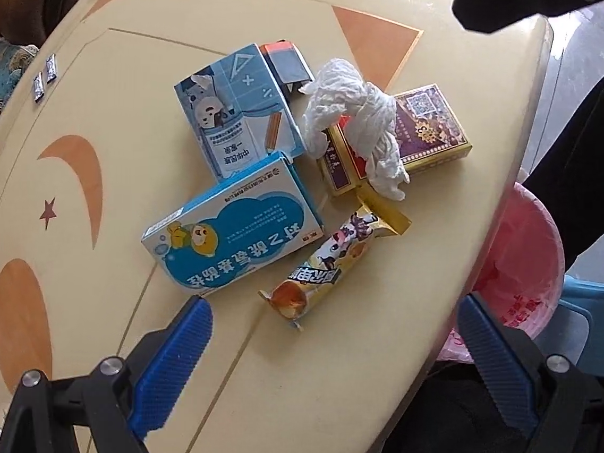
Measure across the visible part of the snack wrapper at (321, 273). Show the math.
Real span ≈ 9.8 cm
Opposite edges: (282, 315), (388, 202)
Span in pixels = sqrt((388 - 282)^2 + (315 - 202)^2) = 155 px
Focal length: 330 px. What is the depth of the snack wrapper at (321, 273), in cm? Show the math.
Distance from the camera = focal length * real span / span in pixels = 330 * 9.8 / 155 = 20.9 cm
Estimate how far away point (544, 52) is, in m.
0.259
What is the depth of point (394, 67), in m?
0.261
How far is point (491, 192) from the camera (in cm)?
22.6
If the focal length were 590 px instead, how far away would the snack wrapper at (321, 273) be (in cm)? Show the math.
Distance from the camera = focal length * real span / span in pixels = 590 * 9.8 / 155 = 37.3 cm
